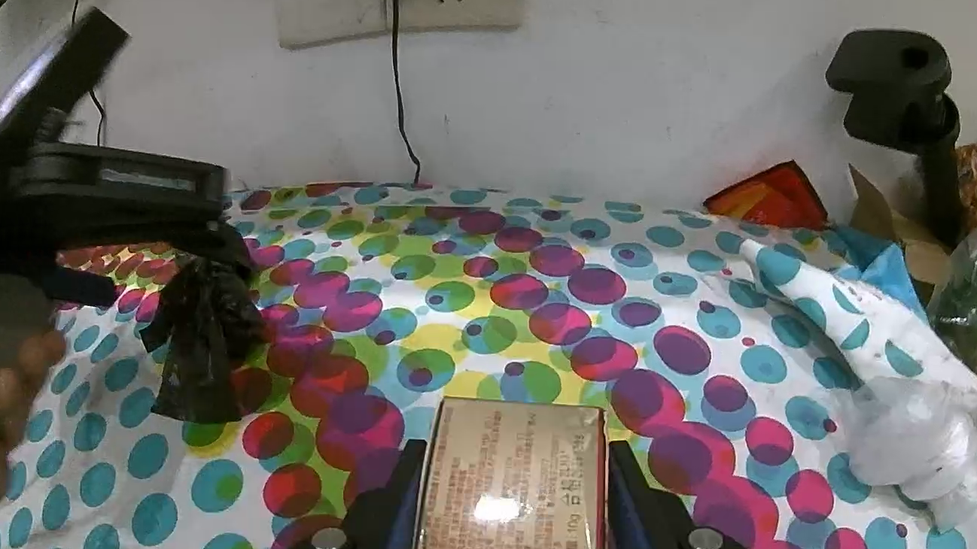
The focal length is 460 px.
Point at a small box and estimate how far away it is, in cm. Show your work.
Position in the image: (513, 492)
Endpoints: (420, 485), (606, 500)
Apparent span = √((606 - 420)² + (500 - 485)²) = 187 px
True span ≈ 4.1 cm
Depth = focal length × true span / apparent span = 460 × 4.1 / 187 = 10.1 cm
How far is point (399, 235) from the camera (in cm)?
27.2
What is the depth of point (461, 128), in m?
0.29
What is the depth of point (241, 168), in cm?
32.6
